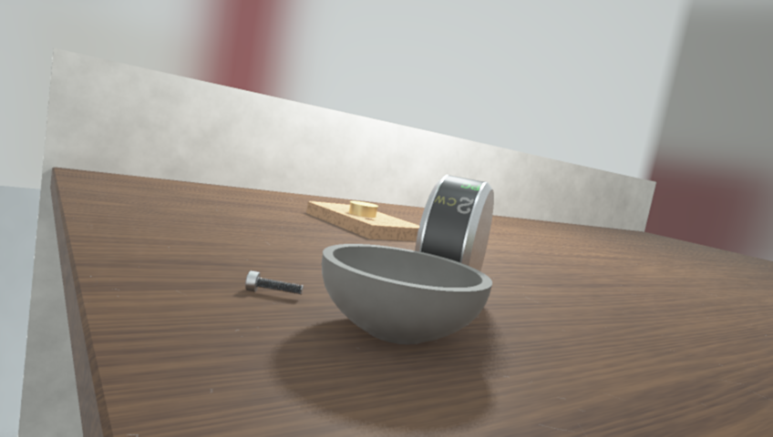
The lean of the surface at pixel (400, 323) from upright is 35°.
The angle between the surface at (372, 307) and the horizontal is 68°.
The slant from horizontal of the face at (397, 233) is 90°.
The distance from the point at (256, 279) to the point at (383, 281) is 102 mm.
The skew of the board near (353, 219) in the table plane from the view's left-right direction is 52°.
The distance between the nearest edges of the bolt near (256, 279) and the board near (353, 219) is 248 mm.
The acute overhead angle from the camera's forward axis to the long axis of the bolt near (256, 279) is 90°.
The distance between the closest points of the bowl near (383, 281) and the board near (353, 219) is 235 mm.
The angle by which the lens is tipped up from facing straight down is 83°.
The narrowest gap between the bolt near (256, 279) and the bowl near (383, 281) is 25 mm.
